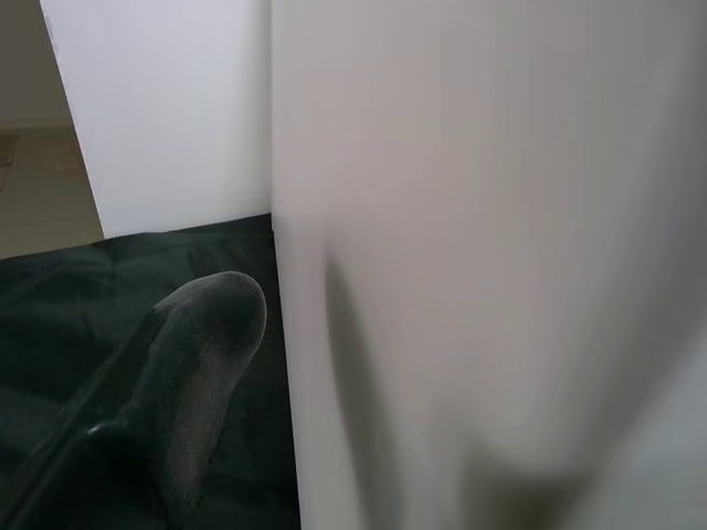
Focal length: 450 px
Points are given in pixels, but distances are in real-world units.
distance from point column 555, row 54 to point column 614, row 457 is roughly 0.06 meters
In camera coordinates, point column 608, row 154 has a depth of 0.07 meters.
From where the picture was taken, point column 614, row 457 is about 0.06 meters away.
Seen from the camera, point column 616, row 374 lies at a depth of 0.06 meters.
